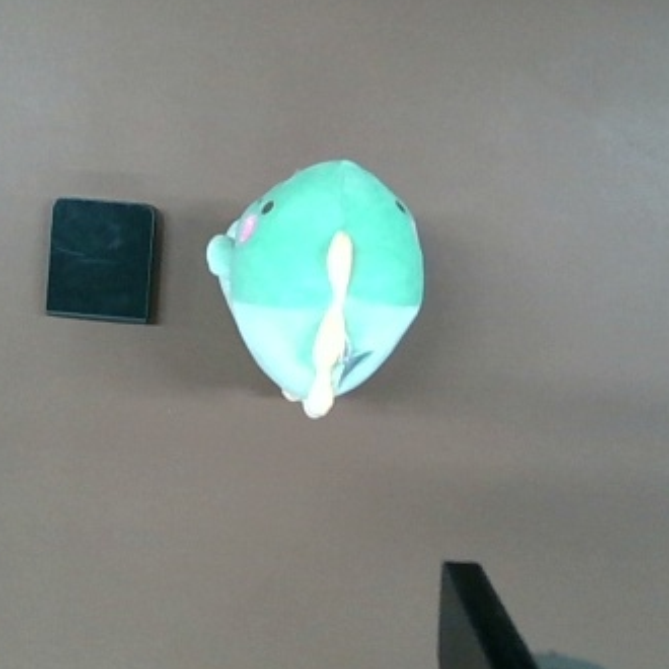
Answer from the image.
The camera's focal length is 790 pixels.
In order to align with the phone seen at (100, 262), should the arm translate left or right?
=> left
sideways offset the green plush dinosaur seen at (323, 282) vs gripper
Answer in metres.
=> right by 0.039 metres
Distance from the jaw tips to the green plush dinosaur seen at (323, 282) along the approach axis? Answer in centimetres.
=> 22.4 centimetres
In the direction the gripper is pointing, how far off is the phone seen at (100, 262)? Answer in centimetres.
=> 39.6 centimetres
